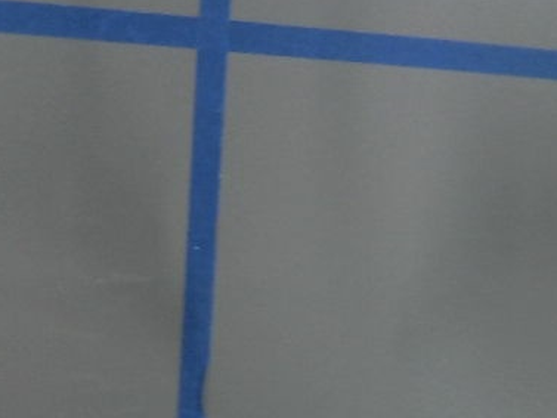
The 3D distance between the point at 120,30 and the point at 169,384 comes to 11.7 cm.
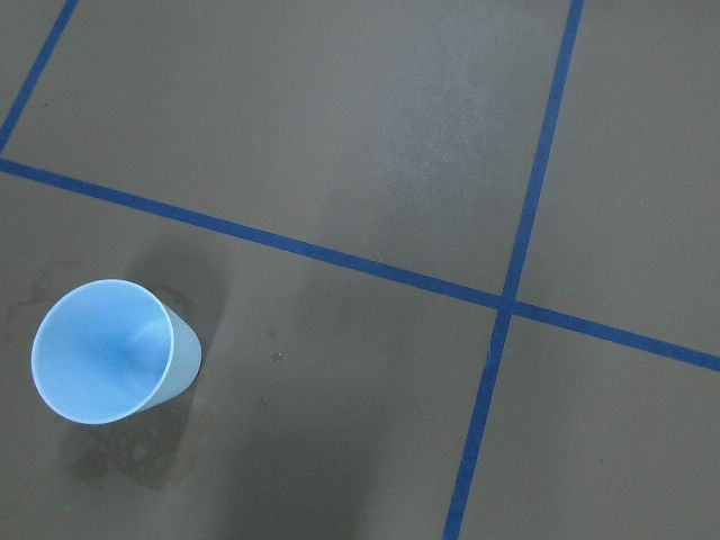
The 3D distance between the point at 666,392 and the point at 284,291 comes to 27.0 cm.
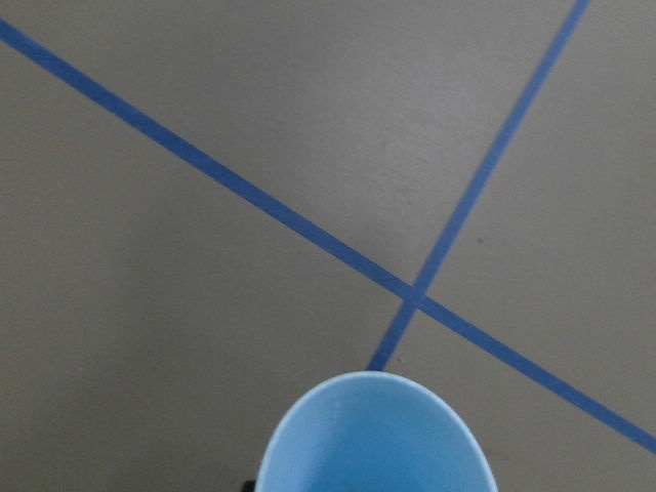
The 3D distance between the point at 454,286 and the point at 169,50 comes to 22.0 cm.
